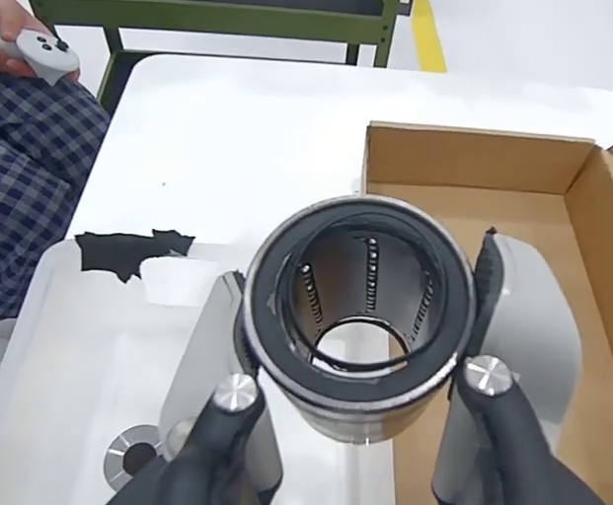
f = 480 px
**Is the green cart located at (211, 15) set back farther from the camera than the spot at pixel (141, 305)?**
yes

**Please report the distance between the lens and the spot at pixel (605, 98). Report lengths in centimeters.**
Its depth is about 55 centimeters.

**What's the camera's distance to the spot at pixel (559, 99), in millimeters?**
About 543 millimeters.

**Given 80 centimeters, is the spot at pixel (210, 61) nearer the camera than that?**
yes

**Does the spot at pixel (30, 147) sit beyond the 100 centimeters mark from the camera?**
no

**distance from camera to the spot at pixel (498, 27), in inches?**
74 inches or so.

